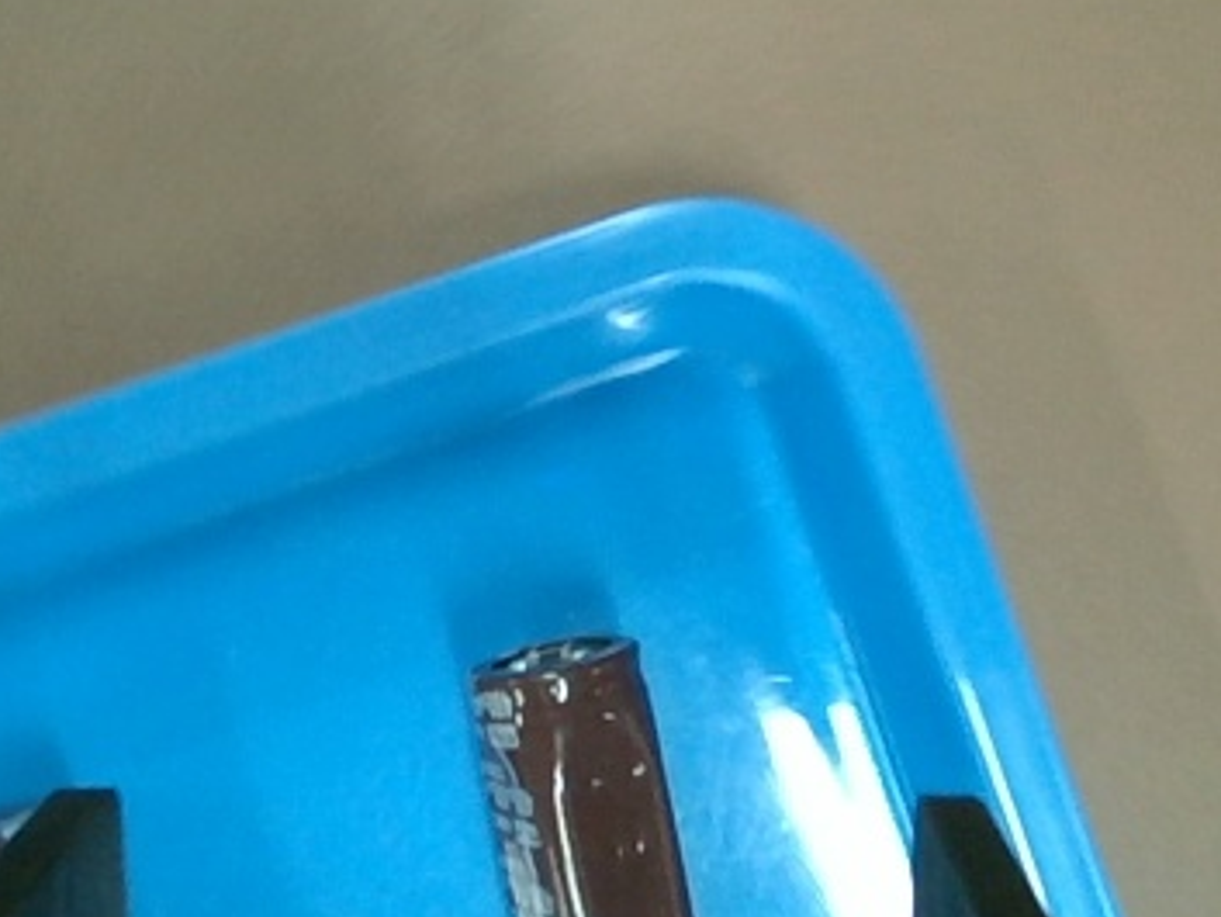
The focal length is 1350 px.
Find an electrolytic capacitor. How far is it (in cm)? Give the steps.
Pixel: (596, 835)
Edge pixels: (503, 861), (676, 826)
Span in the image = √((676 - 503)² + (861 - 826)²) = 177 px
Real span ≈ 2.9 cm
Distance from the camera = focal length · real span / span in the image = 1350 · 2.9 / 177 = 22.1 cm
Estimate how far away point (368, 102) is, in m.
0.250
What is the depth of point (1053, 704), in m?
0.247
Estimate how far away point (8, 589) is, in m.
0.240
